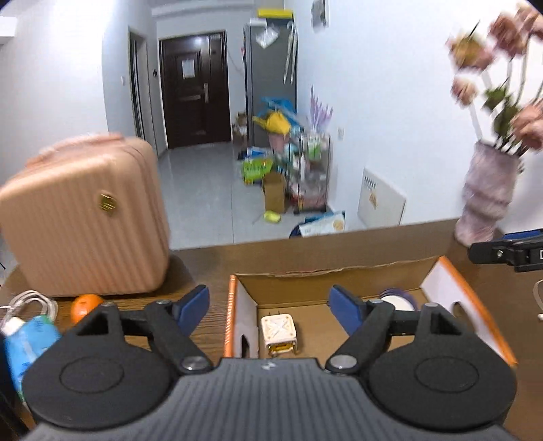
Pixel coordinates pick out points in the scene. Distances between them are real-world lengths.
What's the straight distance from the spot at 120,265 over to the spot at 291,30?

about 295cm

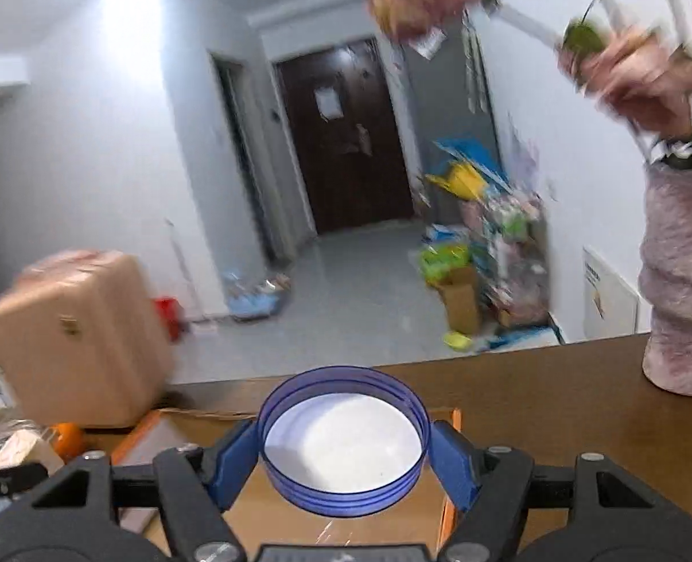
What's the straight distance from the spot at 381,155 over to the spot at 498,226?

about 294cm

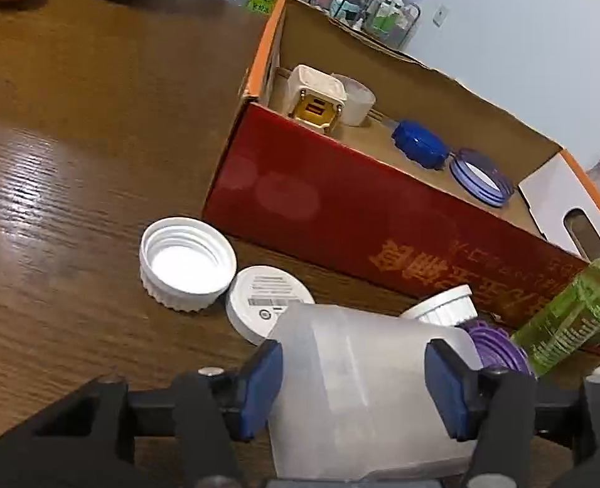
What's the straight distance from the spot at 144,430 over to the spot at 334,279?

about 16cm

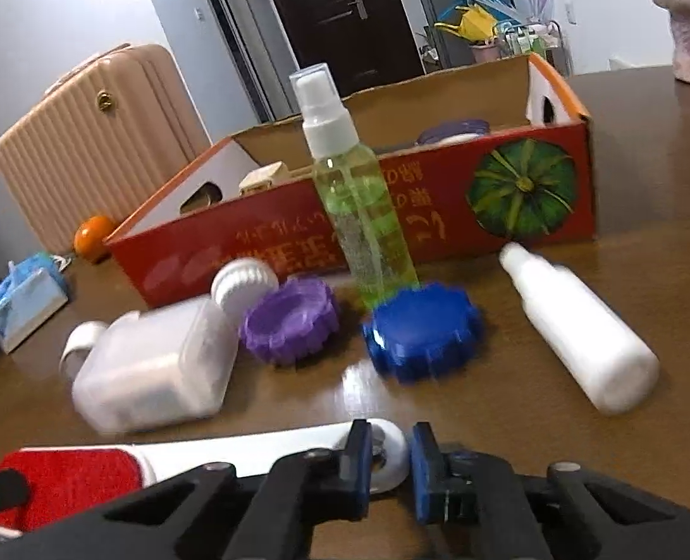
What's the straight distance from the spot at 283,540 over to the spot at 422,24?

about 483cm

